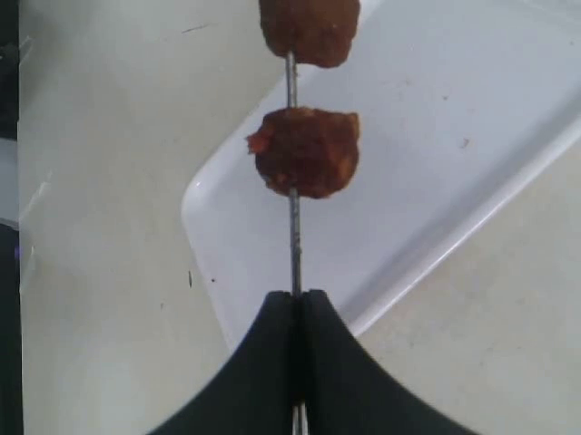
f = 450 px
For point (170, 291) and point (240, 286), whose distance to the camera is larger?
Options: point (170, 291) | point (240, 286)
point (170, 291)
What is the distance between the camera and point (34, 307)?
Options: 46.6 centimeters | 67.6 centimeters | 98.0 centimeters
46.6 centimeters
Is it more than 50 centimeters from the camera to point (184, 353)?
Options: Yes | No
No
